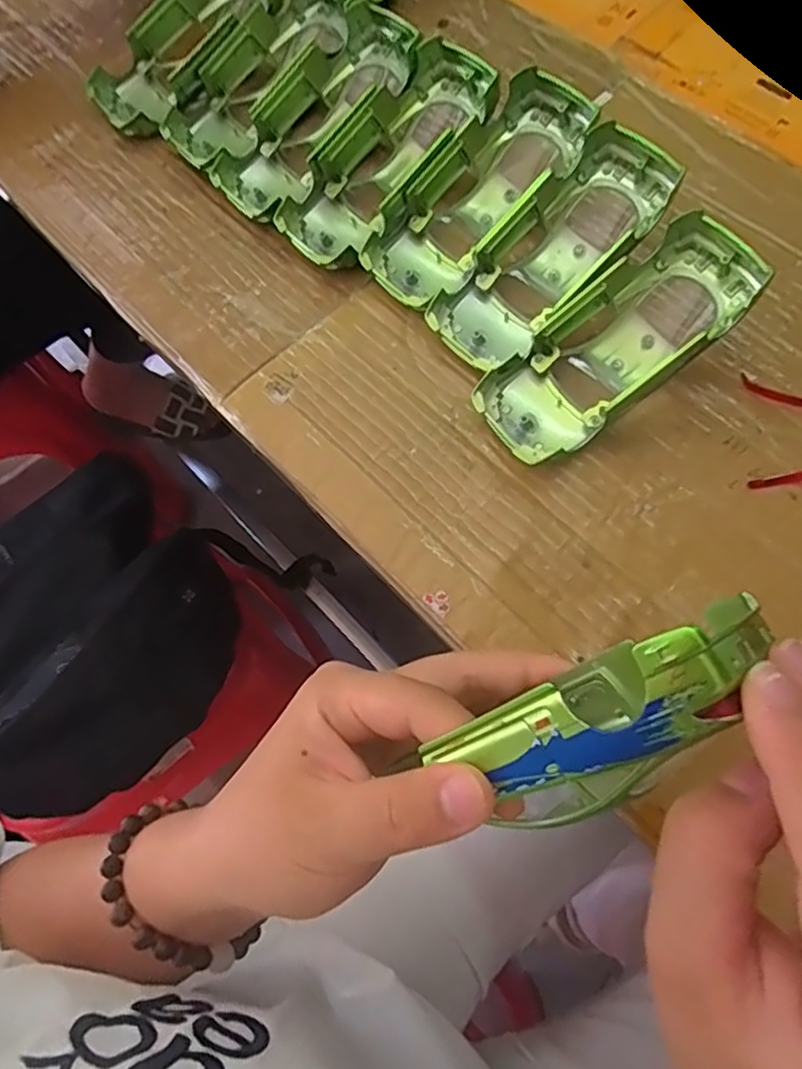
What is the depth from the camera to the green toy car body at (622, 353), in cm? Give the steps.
Edge pixels: (499, 440), (743, 241)
Actual size across the line of sight ~ 14.5 cm
Apparent size = sqrt((743 - 499)**2 + (440 - 241)**2) = 315 px
Focal length ~ 660 px
Distance = focal length * actual size / apparent size = 660 * 14.5 / 315 = 30.4 cm
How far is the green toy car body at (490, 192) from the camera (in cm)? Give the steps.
Edge pixels: (574, 88), (393, 298)
Actual size across the line of sight ~ 14.3 cm
Apparent size = sqrt((574 - 393)**2 + (298 - 88)**2) = 277 px
Distance = focal length * actual size / apparent size = 660 * 14.3 / 277 = 34.1 cm
